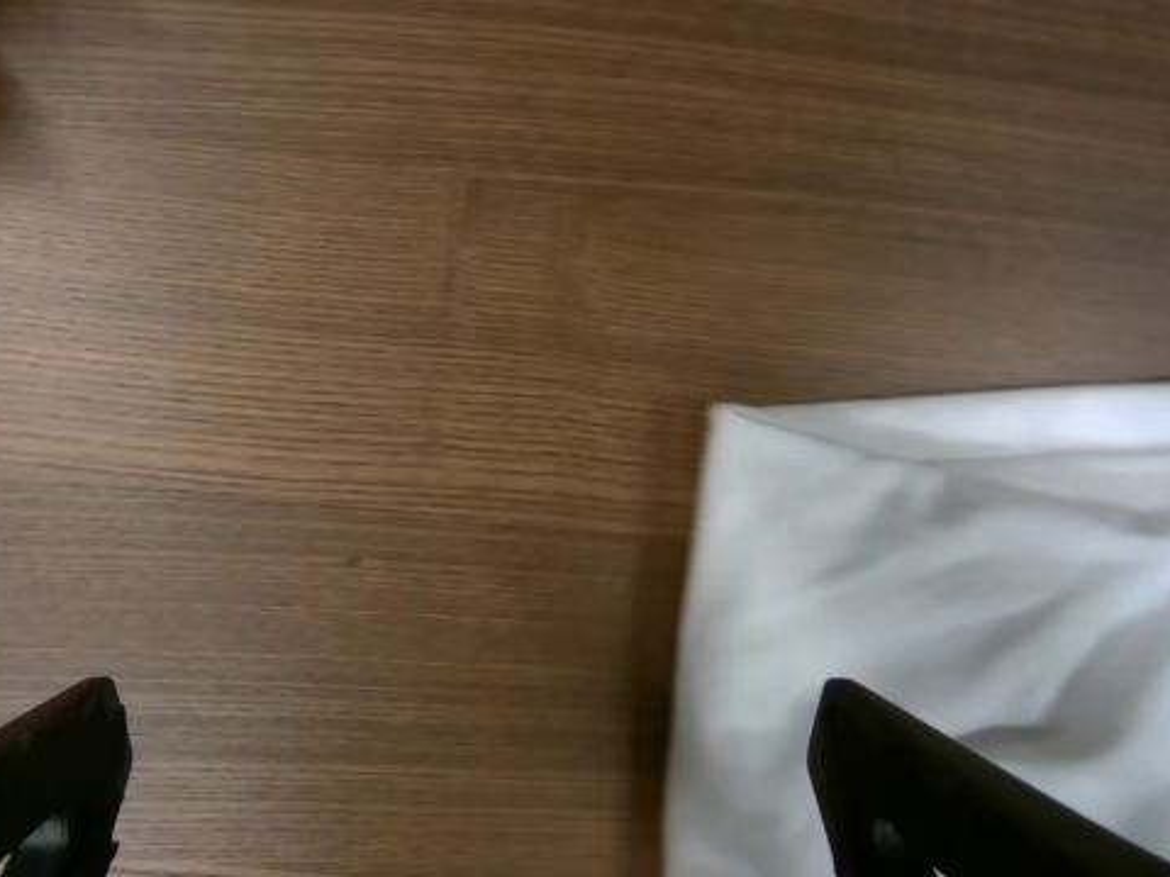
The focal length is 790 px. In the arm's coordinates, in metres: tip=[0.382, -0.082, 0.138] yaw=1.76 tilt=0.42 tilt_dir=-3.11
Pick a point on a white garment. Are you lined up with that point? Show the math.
White garment: pixel (985, 607)
Spot straight below the gripper: (438, 531)
Offset right in the picture ≈ 0.179 m
Offset up in the picture ≈ -0.026 m
Picture right, in the arm's axes = (cos(yaw), sin(yaw)) = (cos(1.76), sin(1.76)) = (-0.188, 0.982)
Picture up, in the arm's axes = (-sin(yaw), cos(yaw)) = (-0.982, -0.188)
Move = offset right × picture right + offset up × picture up = 0.179 × (-0.188, 0.982) + (-0.026) × (-0.982, -0.188) = (-0.008, 0.181) m
New position = tip + move = (0.382, -0.082) + (-0.008, 0.181) = (0.374, 0.099) m
Length of the move = √((-0.008)² + 0.181²) = 0.181 m
Lined up (within 0.02 m)? 0.181 ≥ 0.02, so no
